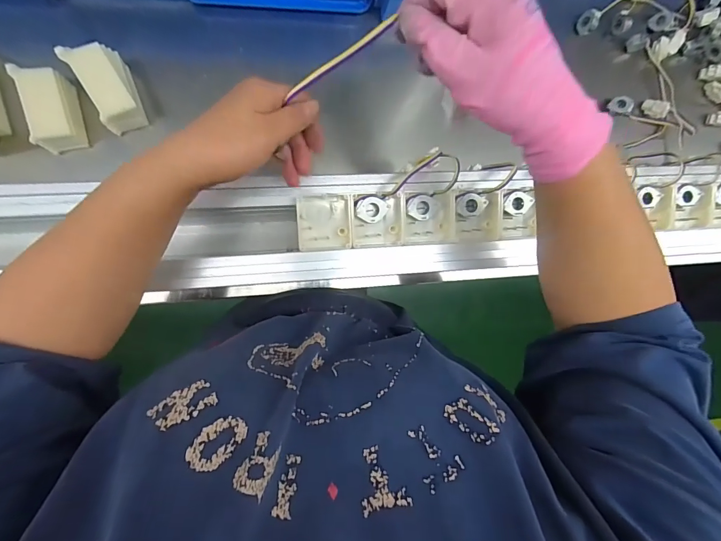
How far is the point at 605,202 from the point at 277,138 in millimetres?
216

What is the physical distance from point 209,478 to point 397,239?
0.857ft

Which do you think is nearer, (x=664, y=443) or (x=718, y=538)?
(x=718, y=538)

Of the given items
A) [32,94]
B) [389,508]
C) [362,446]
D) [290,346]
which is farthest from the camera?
[32,94]

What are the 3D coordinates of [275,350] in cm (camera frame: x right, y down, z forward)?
(-6.2, 5.8, 27.7)

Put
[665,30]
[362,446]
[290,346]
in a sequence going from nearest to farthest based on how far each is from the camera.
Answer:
[362,446]
[290,346]
[665,30]

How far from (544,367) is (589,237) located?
4.11 inches

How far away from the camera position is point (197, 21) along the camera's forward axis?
0.501 m

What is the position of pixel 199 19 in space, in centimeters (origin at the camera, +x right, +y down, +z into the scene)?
(-21.0, -32.8, 50.0)

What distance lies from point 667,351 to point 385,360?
0.186 metres

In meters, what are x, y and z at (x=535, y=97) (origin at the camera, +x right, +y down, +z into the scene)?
(0.098, -0.098, 0.216)

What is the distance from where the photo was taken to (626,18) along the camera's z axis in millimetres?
545

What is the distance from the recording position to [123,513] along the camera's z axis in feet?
0.535

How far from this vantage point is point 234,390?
0.741 feet

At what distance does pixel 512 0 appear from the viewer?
0.659 feet

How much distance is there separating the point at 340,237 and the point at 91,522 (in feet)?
0.883

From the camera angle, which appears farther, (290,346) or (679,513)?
(290,346)

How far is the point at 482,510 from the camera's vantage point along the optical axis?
0.186 meters

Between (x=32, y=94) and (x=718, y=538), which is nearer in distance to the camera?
(x=718, y=538)

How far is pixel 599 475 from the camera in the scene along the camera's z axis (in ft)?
0.657

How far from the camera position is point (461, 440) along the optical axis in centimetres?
21.5

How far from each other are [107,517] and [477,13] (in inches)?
11.77

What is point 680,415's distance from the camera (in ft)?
0.725
